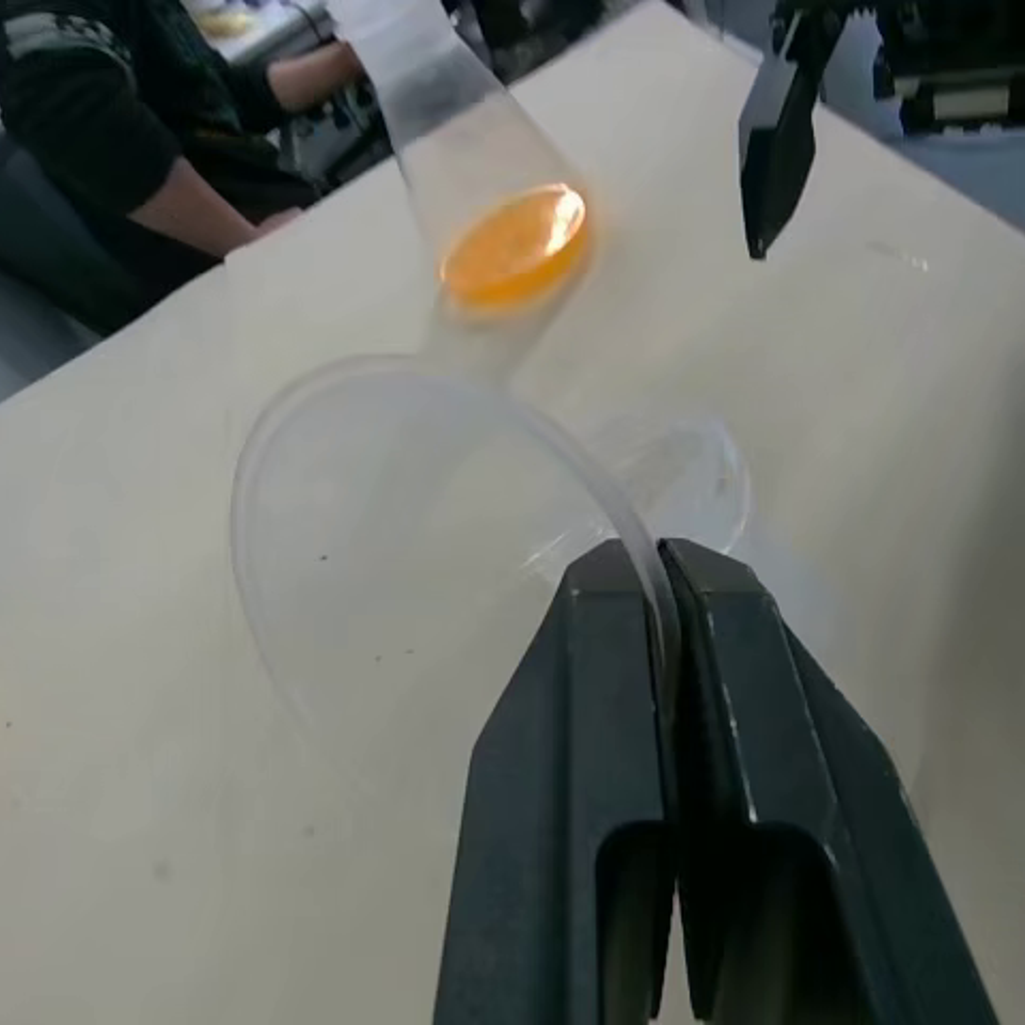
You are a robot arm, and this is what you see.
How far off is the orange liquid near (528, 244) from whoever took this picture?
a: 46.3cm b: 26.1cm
a: 46.3cm
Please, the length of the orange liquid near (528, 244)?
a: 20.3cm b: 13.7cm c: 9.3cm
c: 9.3cm
